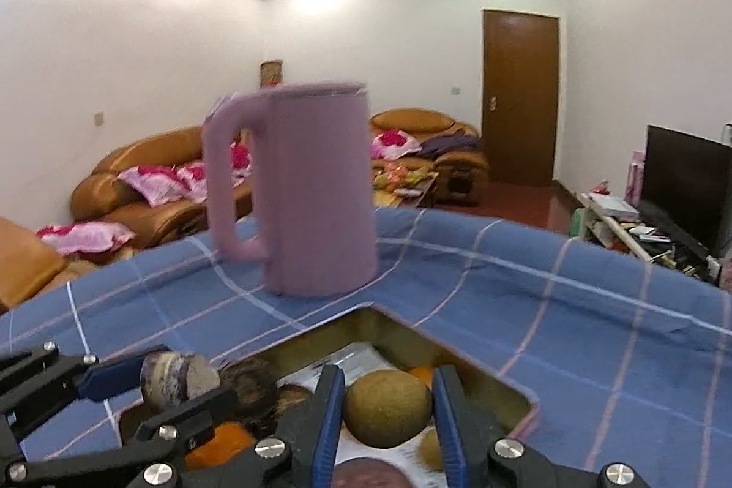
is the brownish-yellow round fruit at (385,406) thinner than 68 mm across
Yes
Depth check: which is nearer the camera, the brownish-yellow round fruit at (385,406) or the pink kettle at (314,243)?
The brownish-yellow round fruit
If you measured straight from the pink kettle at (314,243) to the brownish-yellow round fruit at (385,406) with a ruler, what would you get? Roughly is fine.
280 mm
